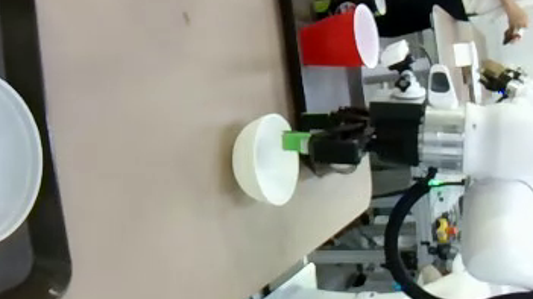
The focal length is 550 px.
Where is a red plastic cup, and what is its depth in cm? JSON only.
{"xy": [339, 41], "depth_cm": 80.7}
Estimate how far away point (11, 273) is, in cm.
40.5
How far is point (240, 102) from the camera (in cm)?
72.9
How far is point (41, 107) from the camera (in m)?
0.403
